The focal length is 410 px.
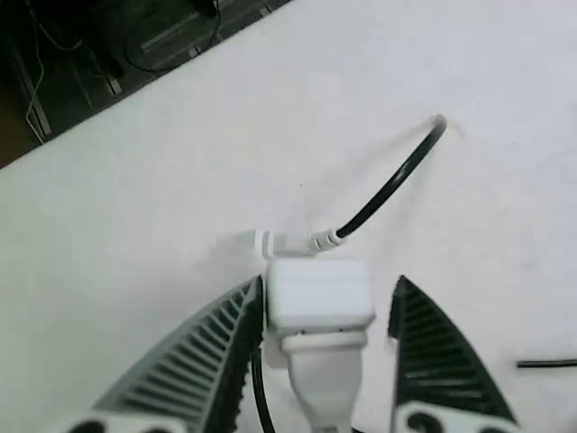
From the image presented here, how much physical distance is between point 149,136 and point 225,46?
0.08 m

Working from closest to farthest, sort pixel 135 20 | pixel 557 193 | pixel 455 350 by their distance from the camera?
pixel 455 350
pixel 557 193
pixel 135 20

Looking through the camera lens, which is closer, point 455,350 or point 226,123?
point 455,350

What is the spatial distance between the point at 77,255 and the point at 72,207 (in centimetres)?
3.3

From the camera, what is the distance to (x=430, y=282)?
207 mm

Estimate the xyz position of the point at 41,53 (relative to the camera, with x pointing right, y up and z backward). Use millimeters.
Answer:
(-814, 540, -1340)

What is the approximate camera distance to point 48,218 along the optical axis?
0.26m

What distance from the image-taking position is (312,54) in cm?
26.0

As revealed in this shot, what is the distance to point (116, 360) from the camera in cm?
22.5

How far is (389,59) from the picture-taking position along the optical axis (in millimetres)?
248

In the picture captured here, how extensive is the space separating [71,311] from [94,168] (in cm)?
9.0

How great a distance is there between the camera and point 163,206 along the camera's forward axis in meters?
0.25

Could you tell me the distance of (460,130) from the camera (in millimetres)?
227

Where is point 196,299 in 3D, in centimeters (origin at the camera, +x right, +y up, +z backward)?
(-5.1, -4.6, -22.6)

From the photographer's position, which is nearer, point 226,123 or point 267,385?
point 267,385

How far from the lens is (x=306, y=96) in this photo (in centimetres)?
25.1

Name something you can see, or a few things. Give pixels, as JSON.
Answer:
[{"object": "white rectangular block", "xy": [319, 293]}, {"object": "short black lead", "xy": [391, 181]}]

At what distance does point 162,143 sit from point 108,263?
0.08 m
